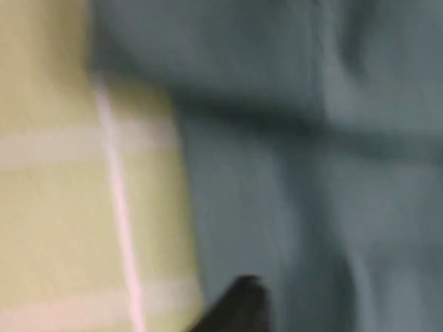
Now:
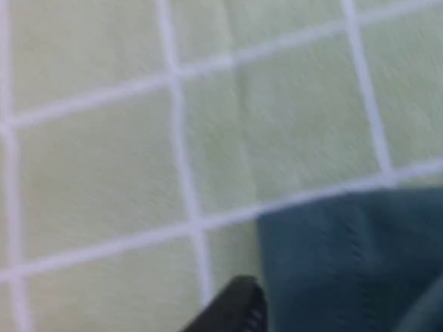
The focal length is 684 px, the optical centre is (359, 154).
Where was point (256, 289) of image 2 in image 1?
on the gripper
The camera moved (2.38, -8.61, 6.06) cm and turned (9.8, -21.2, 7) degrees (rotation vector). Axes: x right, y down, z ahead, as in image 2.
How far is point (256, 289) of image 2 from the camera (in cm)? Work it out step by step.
Match in image 1: it moves with the camera, so can't triangulate
Depth: about 10.8 cm
